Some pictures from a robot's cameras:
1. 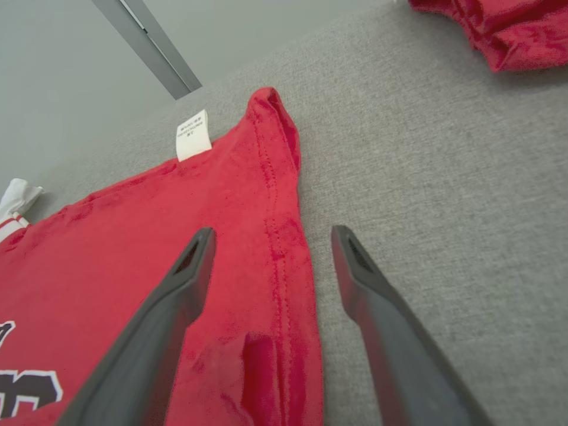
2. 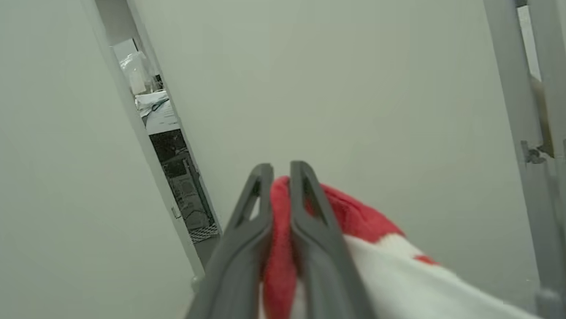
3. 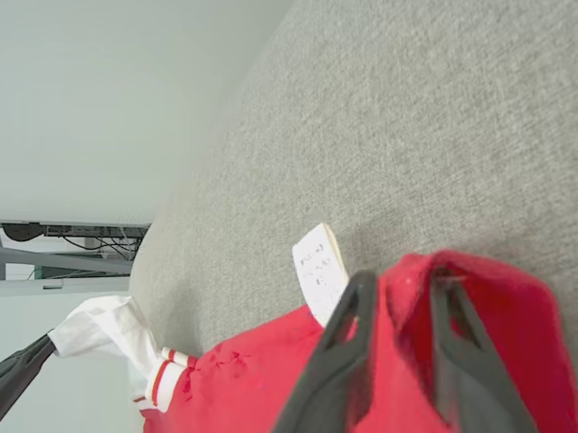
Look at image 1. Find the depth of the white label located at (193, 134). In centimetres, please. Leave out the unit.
19.7
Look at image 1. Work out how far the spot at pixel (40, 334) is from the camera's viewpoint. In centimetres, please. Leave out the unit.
17.2
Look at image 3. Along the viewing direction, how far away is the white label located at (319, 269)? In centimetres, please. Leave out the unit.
15.2
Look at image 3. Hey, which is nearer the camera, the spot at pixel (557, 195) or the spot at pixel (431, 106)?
spot at pixel (557, 195)
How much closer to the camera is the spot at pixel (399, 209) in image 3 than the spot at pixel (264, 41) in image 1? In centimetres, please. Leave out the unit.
41.6
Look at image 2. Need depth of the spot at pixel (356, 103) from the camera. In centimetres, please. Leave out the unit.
71.1
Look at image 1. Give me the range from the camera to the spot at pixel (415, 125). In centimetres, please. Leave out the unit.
15.0
